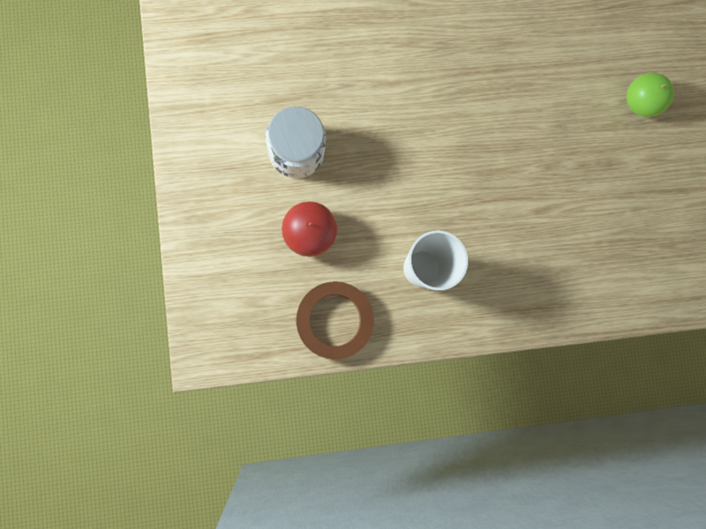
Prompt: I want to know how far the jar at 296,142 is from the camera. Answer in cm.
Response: approx. 86.7 centimeters

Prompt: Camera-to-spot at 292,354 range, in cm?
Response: approx. 93.1 centimeters

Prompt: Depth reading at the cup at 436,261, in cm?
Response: approx. 96.0 centimeters

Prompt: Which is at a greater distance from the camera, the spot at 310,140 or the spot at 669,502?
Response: the spot at 669,502

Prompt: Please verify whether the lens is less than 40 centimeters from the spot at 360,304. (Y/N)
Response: N

